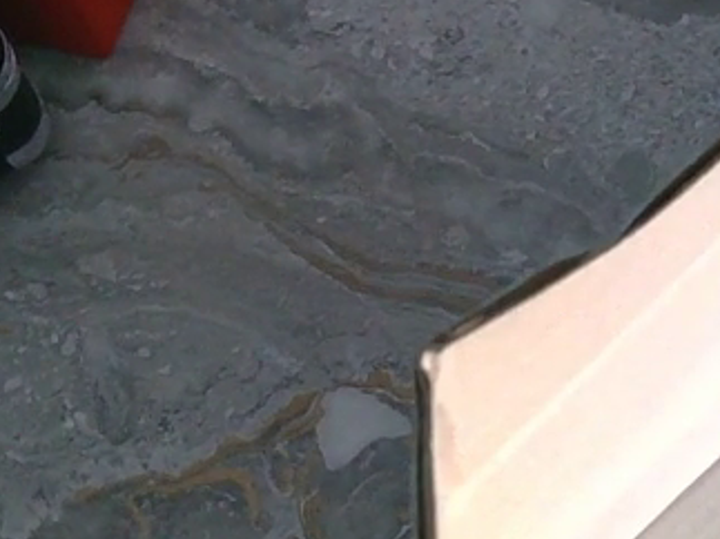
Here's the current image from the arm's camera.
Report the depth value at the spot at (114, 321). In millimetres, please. The depth is 218 millimetres.
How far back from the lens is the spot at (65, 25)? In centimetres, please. The depth is 23.5 centimetres.
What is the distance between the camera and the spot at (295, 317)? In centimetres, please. The camera is 21.6 centimetres from the spot at (295, 317).
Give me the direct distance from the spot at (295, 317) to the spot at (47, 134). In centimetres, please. The distance is about 7.8 centimetres.
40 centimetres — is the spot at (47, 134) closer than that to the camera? yes
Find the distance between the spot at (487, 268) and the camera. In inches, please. The camera is 8.6 inches from the spot at (487, 268).
